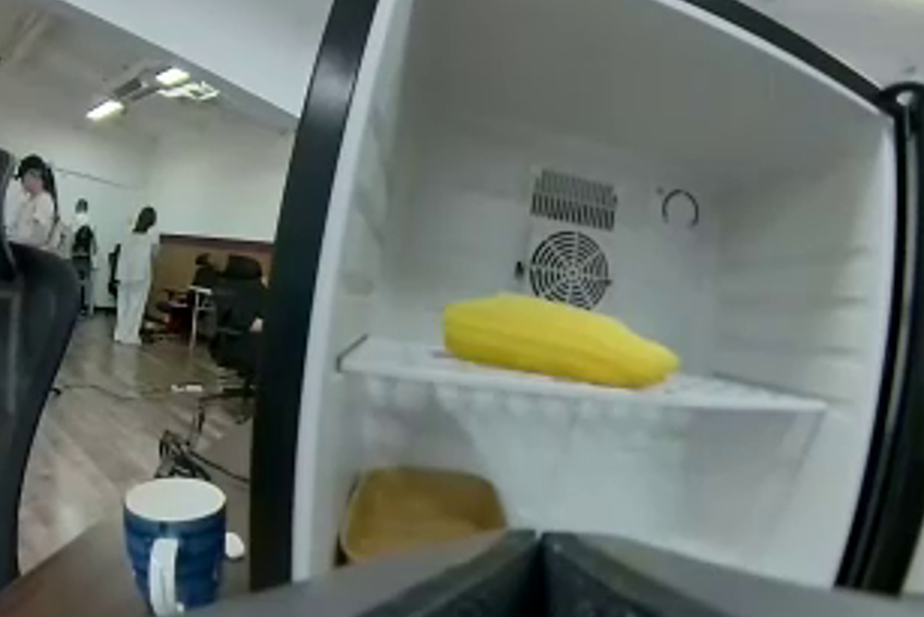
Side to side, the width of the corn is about 5.0 cm.
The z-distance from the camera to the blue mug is 24.5 cm.
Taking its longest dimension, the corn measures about 16.3 cm.
